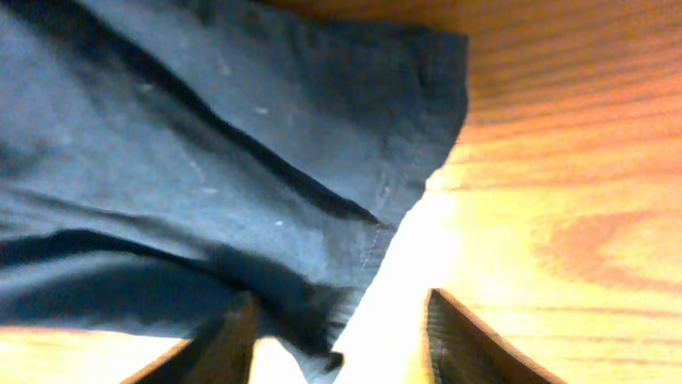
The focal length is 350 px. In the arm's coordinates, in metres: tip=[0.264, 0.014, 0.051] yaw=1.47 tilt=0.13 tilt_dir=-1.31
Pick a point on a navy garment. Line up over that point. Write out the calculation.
Navy garment: pixel (228, 129)
Where the gripper would land: (355, 212)
Error right in the picture ≈ -0.050 m
Error up in the picture ≈ 0.034 m
Picture right, in the arm's axes = (cos(yaw), sin(yaw)) = (cos(1.47), sin(1.47)) = (0.101, 0.995)
Picture up, in the arm's axes = (-sin(yaw), cos(yaw)) = (-0.995, 0.101)
Move = error right × picture right + error up × picture up = -0.050 × (0.101, 0.995) + 0.034 × (-0.995, 0.101) = (-0.039, -0.046) m
New position = tip + move = (0.264, 0.014) + (-0.039, -0.046) = (0.225, -0.032) m
Length of the move = √((-0.039)² + (-0.046)²) = 0.060 m
Lined up already (within 0.02 m)? 0.060 ≥ 0.02, so no
